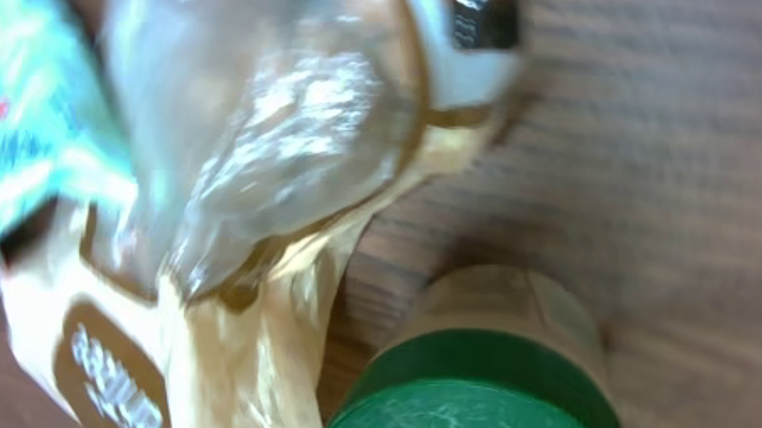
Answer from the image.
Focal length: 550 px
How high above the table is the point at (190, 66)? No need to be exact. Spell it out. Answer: four centimetres
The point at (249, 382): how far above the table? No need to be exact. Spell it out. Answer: four centimetres
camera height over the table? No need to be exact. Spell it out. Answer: seventeen centimetres
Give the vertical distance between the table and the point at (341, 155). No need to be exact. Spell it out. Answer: five centimetres
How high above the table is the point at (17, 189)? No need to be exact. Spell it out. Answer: three centimetres
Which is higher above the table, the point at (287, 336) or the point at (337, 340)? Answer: the point at (287, 336)
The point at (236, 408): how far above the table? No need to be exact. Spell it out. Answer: five centimetres
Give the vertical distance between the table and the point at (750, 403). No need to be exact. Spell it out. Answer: zero centimetres
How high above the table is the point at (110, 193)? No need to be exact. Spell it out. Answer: three centimetres
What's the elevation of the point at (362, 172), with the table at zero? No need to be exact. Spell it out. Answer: five centimetres
